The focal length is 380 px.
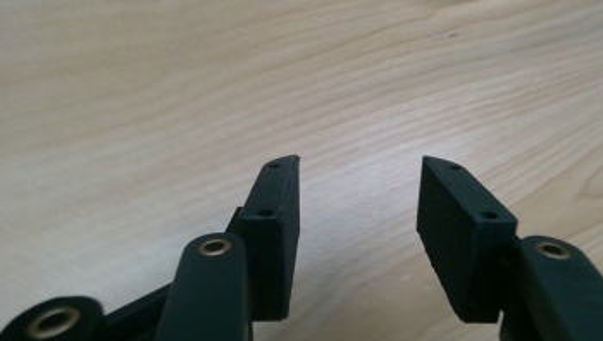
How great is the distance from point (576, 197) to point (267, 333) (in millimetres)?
131

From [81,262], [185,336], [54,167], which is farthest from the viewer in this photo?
[54,167]

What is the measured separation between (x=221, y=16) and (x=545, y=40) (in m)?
0.183

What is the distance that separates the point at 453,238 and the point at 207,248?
5.1 cm

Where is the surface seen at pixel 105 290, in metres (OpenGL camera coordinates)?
(-0.064, -0.039, -0.126)

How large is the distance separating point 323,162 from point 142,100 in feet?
0.290

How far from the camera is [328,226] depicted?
13.9cm

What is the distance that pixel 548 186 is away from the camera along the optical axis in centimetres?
14.8

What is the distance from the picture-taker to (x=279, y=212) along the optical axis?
7.6cm

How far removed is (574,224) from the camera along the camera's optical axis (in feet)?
0.452

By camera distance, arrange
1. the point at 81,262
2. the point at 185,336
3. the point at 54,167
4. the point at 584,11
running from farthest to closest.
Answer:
the point at 584,11, the point at 54,167, the point at 81,262, the point at 185,336

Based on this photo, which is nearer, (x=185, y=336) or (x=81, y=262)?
(x=185, y=336)

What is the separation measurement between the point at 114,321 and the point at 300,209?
8.5 centimetres

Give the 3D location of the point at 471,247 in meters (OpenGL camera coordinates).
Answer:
(0.034, -0.015, -0.072)

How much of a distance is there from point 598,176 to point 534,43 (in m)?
0.089

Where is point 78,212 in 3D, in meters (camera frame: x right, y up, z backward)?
(-0.082, -0.015, -0.142)

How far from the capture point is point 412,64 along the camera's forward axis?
18.9cm

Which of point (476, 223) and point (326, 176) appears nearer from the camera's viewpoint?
point (476, 223)

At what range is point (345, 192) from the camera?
147 mm

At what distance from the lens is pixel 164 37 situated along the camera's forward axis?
0.201 meters

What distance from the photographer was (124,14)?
0.698 feet

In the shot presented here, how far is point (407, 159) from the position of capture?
0.513 feet

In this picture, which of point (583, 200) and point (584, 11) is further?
point (584, 11)
